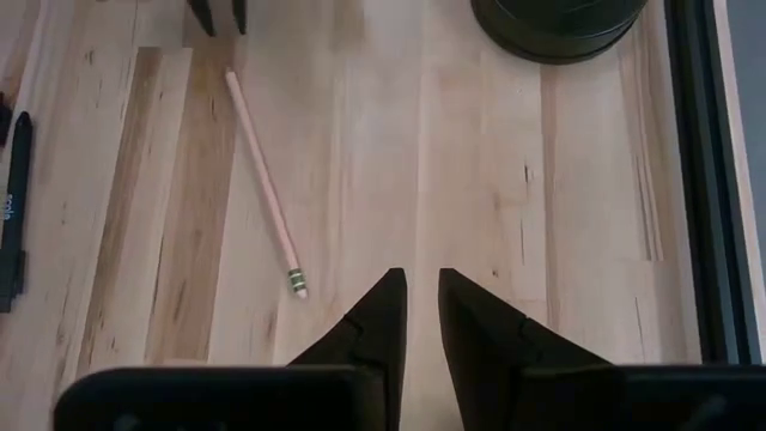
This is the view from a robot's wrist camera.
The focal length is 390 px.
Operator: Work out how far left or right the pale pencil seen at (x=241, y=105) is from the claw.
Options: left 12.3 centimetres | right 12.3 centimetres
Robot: left 12.3 centimetres
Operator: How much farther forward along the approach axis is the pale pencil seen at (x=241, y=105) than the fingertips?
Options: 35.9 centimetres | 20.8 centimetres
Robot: 20.8 centimetres
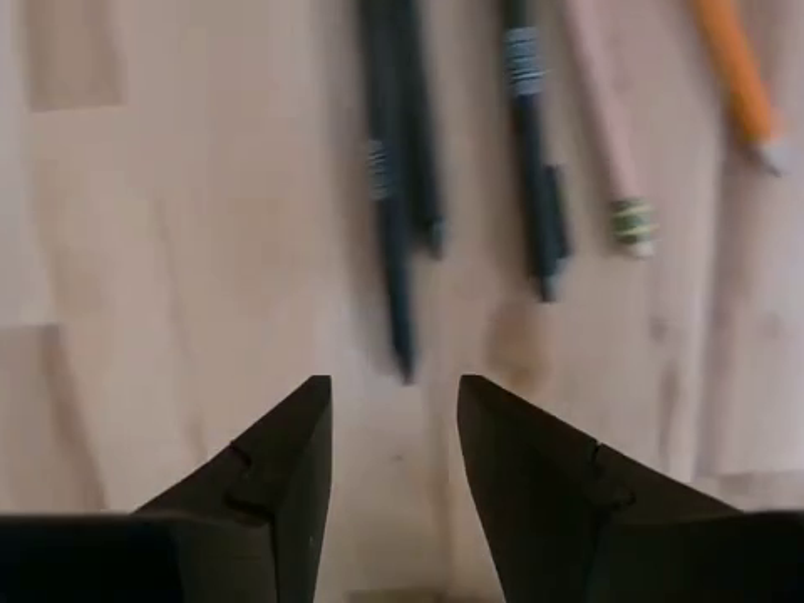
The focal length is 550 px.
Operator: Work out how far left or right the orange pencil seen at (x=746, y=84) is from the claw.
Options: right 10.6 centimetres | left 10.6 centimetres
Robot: right 10.6 centimetres
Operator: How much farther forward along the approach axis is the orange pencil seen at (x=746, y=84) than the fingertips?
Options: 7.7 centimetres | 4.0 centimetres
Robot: 7.7 centimetres
